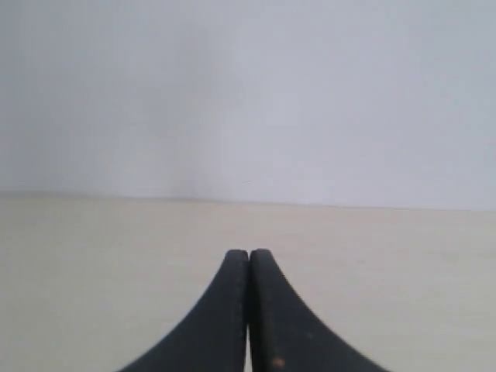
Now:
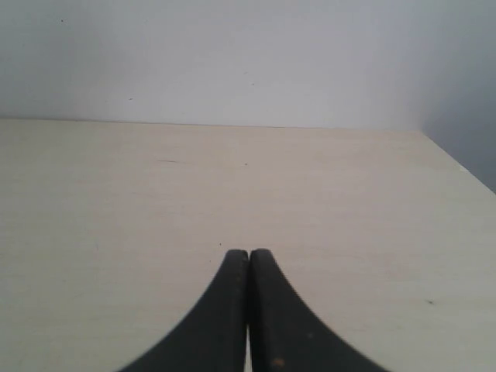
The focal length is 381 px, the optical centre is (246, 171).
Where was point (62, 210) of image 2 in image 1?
hidden
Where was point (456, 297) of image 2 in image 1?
out of view
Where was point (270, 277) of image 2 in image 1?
on the gripper
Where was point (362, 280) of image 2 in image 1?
out of view
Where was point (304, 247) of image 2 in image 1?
out of view
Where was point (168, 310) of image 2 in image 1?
out of view
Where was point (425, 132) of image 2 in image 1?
out of view
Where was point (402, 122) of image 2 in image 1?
out of view
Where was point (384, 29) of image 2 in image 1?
out of view
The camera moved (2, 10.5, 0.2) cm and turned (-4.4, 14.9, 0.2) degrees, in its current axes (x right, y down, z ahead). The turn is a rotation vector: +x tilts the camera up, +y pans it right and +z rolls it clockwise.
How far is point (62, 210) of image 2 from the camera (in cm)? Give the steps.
Same point in image 1: hidden, so can't triangulate
Depth ~ 45.1 cm
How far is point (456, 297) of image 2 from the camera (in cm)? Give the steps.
Same point in image 1: out of view, so can't triangulate
Depth ~ 38.9 cm
